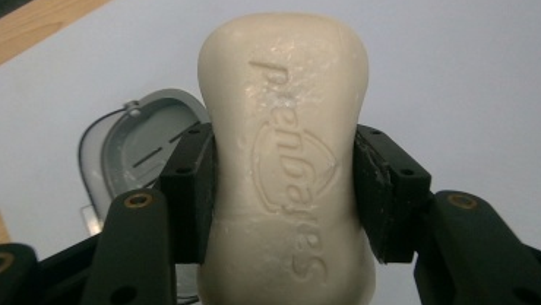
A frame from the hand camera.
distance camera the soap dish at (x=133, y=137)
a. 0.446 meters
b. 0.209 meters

b

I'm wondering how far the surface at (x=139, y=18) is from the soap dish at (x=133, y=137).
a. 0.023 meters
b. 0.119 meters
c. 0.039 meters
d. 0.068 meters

b

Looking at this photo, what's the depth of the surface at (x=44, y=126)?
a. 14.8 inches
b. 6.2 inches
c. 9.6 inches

c

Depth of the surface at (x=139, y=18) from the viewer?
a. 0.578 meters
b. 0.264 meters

b

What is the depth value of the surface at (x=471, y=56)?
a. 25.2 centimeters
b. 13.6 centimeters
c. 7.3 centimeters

a

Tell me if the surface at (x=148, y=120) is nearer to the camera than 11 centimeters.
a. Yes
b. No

b

